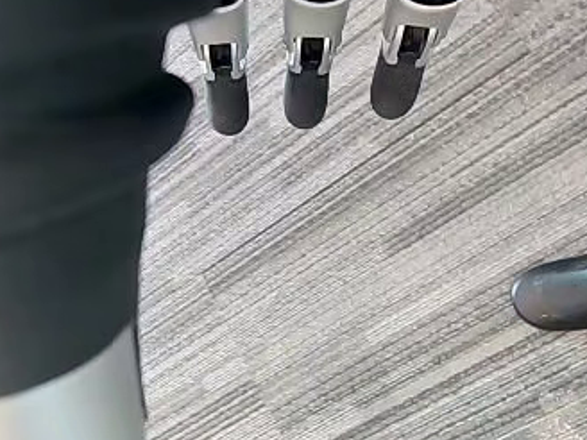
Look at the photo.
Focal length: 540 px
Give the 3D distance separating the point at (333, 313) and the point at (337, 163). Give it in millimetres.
164 millimetres
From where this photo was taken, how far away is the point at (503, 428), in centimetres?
55.7 centimetres
